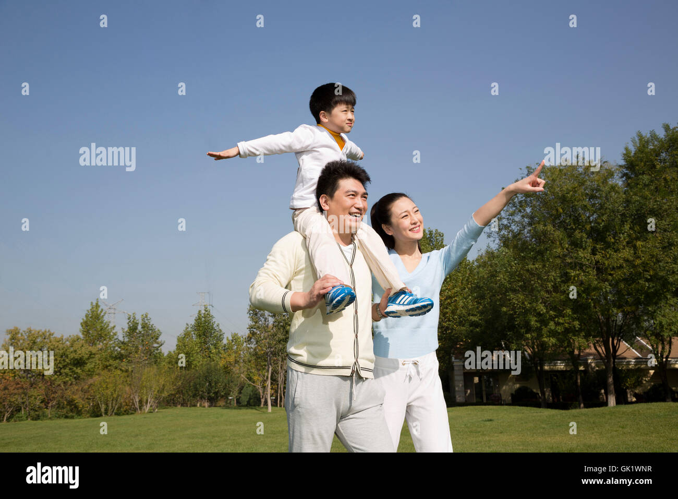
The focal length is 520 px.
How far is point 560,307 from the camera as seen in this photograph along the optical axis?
28.8 metres

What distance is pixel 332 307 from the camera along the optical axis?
257 cm

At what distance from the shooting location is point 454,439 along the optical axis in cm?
1772

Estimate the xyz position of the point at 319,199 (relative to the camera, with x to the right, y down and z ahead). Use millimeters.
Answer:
(-120, -316, 3270)

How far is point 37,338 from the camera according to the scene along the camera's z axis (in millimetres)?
45000

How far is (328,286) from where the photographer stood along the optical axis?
2.48 m

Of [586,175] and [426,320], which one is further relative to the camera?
[586,175]

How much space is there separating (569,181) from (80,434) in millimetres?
29972

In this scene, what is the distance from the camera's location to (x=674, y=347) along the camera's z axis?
40312mm

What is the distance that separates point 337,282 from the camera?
252cm

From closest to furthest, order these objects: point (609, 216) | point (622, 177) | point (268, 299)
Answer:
point (268, 299) < point (609, 216) < point (622, 177)

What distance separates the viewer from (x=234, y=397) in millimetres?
61219

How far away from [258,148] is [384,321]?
5.45 ft

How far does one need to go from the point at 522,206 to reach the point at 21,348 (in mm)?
41786

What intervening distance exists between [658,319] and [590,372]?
13.4 m

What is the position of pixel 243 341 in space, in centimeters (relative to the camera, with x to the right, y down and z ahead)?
(-851, 819, 4628)

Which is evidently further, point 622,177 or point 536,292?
point 622,177

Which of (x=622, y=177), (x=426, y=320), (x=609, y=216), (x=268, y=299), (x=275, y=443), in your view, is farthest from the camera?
(x=622, y=177)

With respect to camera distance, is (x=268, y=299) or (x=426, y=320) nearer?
(x=268, y=299)

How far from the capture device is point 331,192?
319 centimetres

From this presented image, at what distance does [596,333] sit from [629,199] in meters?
7.84

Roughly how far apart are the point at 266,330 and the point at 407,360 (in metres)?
39.0

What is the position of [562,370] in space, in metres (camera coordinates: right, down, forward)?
(18.22, 9.88, 42.41)
